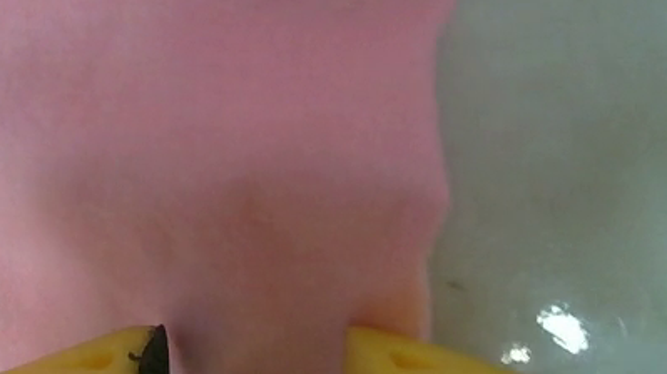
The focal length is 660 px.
| wrist-cam TCP alignment to the pink t-shirt seen at column 99, row 4 | 2.2 centimeters to the left / 4.5 centimeters up. |
| fingertip approach distance the pink t-shirt seen at column 99, row 4 | 2.4 centimeters. |
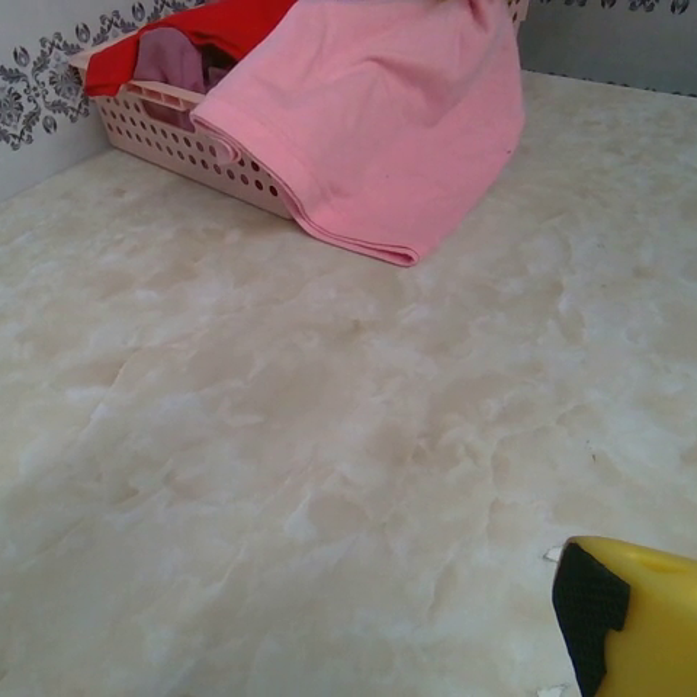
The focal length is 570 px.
| wrist-cam TCP alignment to the basket seen at column 190, row 145 | 6.1 centimeters to the left / 2.4 centimeters up. |
| fingertip approach distance the basket seen at column 190, row 145 | 38.6 centimeters. |
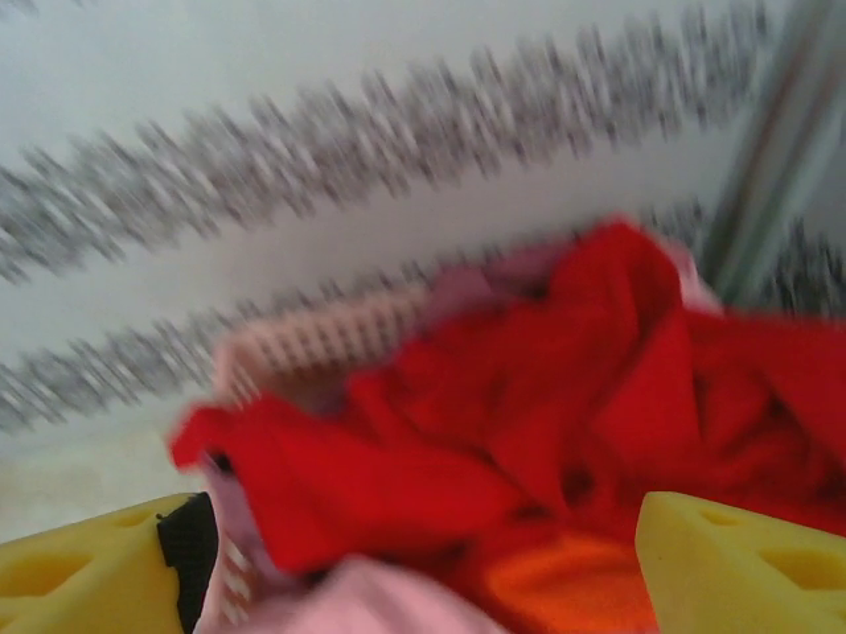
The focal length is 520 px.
| wrist-cam TCP alignment to the pink t-shirt seen at column 370, row 601 | 2.3 centimeters to the left / 13.3 centimeters down. |
| fingertip approach distance the basket seen at column 317, row 337 | 27.3 centimeters. |
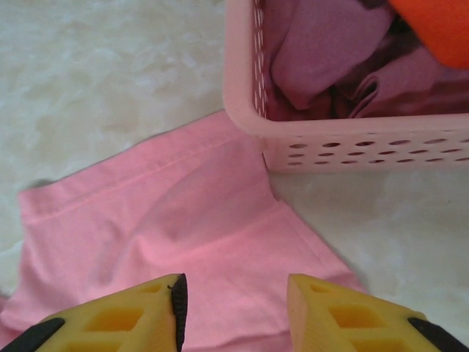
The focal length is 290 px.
| wrist-cam TCP alignment to the pink lattice basket seen at column 352, row 143 | 5.1 centimeters to the right / 3.1 centimeters up. |
| fingertip approach distance the pink lattice basket seen at column 352, row 143 | 5.2 centimeters. |
